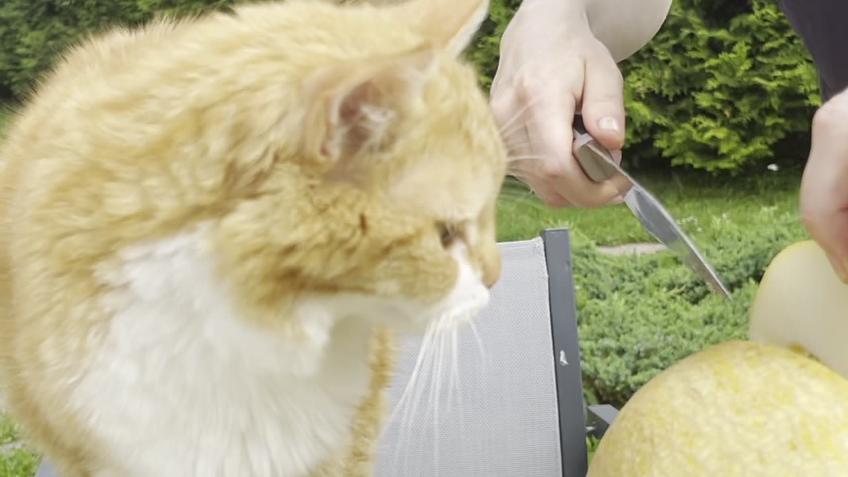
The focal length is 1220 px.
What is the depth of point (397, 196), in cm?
72.4
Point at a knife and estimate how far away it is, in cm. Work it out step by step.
Location: (642, 205)
Endpoints: (573, 124), (731, 299)
Apparent size = √((731 − 573)² + (299 − 124)²) = 236 px
Real size ≈ 16.6 cm
Depth = focal length × real size ÷ apparent size = 1220 × 16.6 ÷ 236 = 85.8 cm
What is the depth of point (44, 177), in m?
0.764
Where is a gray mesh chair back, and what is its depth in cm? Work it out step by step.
Location: (498, 382)
Endpoints: (438, 476), (567, 232)
Apparent size = √((567 − 438)² + (476 − 232)²) = 276 px
Real size ≈ 25.3 cm
Depth = focal length × real size ÷ apparent size = 1220 × 25.3 ÷ 276 = 111.8 cm
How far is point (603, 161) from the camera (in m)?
0.855
